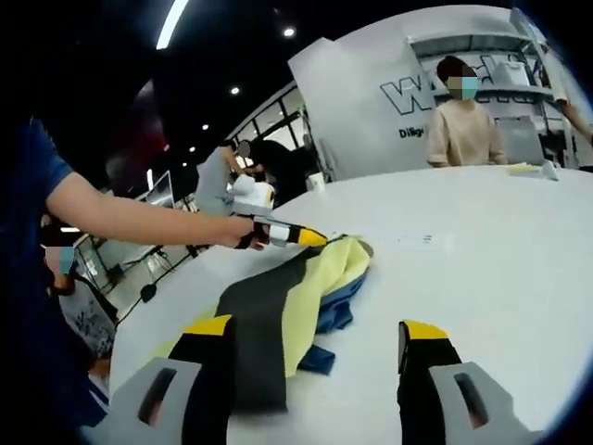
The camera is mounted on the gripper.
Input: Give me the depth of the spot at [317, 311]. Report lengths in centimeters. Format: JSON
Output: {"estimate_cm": 18.3}
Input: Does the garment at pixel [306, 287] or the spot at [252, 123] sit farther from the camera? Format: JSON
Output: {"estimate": "spot at [252, 123]"}
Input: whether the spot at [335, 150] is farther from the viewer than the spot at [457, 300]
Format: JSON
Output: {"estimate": true}
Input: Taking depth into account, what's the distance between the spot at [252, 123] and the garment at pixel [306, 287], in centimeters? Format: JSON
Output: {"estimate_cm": 487.1}
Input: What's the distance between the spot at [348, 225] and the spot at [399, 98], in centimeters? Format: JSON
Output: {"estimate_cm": 237.3}
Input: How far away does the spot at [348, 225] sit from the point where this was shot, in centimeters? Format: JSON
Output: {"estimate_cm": 45.2}
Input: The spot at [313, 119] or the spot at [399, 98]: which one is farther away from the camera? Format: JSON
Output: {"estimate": "spot at [313, 119]"}
